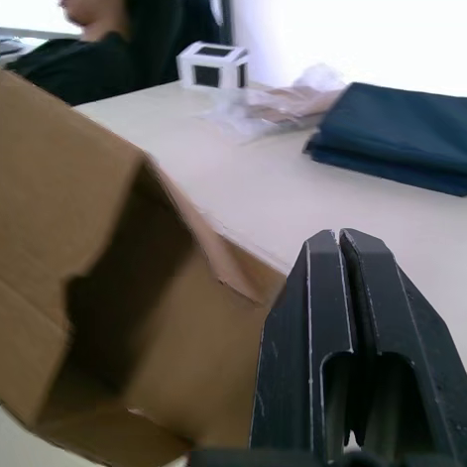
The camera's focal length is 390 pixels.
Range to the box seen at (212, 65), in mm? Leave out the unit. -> 731
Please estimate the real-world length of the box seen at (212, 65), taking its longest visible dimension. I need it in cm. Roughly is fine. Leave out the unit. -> 14
